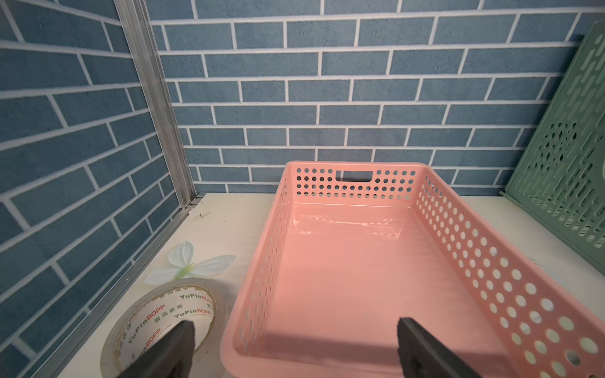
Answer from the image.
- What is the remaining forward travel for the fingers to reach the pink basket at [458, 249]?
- 14.8 cm
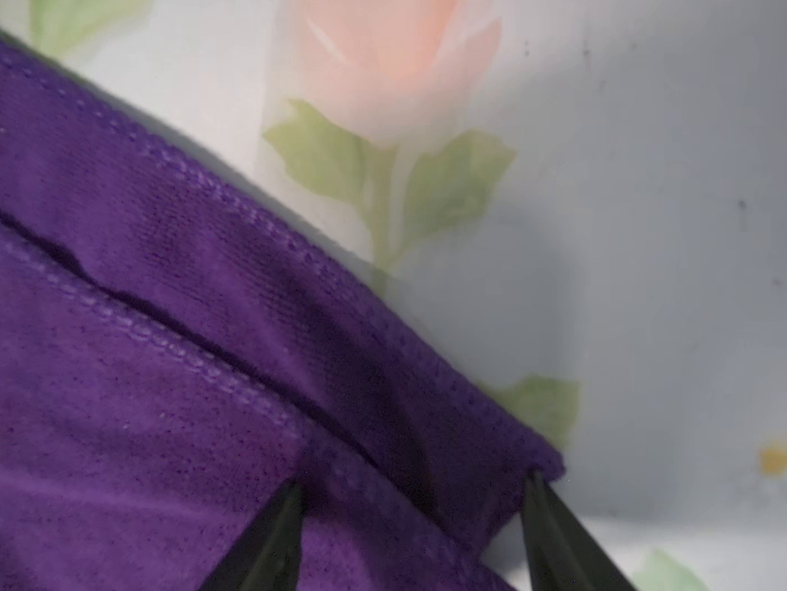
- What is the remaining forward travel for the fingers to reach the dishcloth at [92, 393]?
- 1.0 cm
